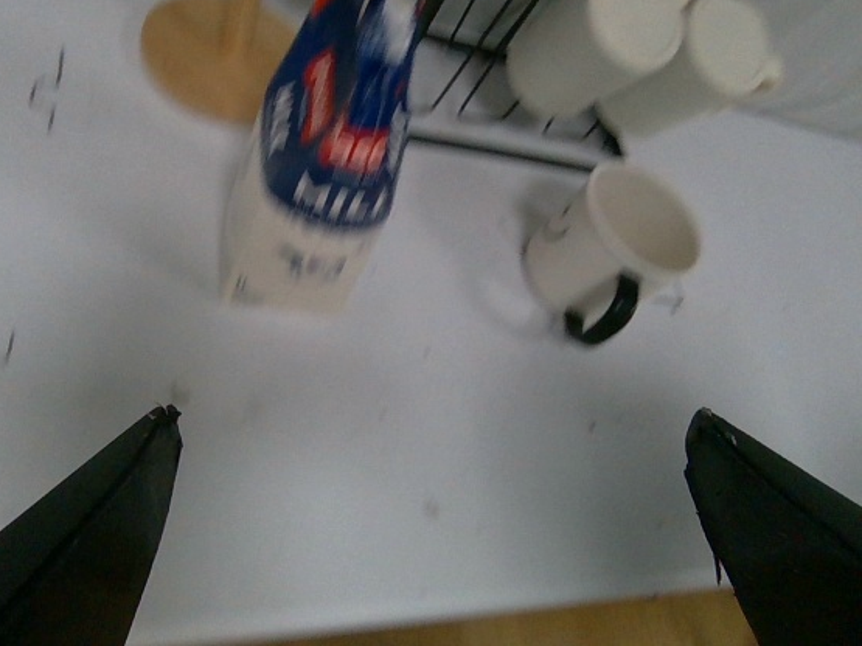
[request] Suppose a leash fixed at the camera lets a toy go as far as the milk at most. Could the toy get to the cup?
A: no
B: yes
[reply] A
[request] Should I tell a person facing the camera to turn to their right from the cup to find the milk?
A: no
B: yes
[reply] B
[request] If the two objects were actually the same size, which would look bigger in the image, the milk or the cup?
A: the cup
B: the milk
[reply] B
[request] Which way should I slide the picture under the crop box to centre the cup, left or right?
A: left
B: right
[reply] A
